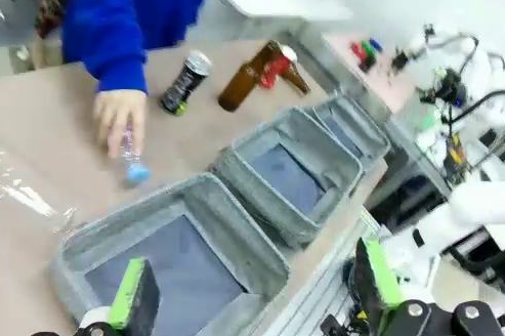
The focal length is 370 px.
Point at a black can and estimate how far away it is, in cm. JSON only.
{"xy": [196, 68], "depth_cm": 65.3}
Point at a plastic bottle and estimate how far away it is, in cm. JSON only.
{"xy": [134, 172], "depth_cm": 56.3}
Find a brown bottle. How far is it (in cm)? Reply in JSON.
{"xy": [240, 87], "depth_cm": 79.7}
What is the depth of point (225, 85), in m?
0.82
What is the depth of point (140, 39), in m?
0.61
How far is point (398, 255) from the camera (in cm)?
97.6
